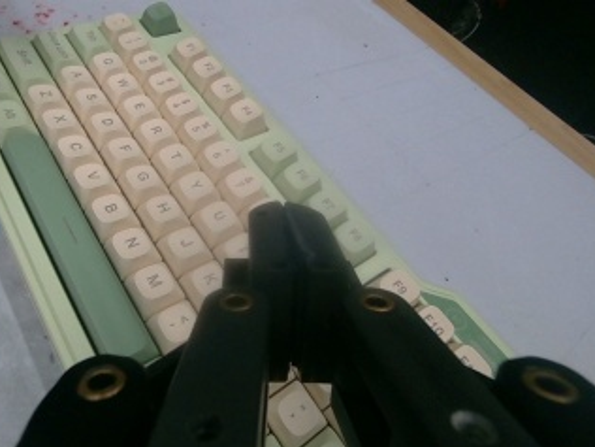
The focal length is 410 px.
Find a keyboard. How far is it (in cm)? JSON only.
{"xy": [132, 149], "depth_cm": 18.8}
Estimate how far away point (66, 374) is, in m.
0.060
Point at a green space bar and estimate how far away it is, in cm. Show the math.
Position in the image: (104, 306)
Edge pixels: (54, 259), (95, 237)
Size in pixels = sqrt((95 - 54)^2 + (259 - 237)^2) = 47 px
Real size: about 1.7 cm
Depth = focal length * real size / size in pixels = 410 * 1.7 / 47 = 14.8 cm
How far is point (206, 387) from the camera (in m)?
0.055
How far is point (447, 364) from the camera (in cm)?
5.9
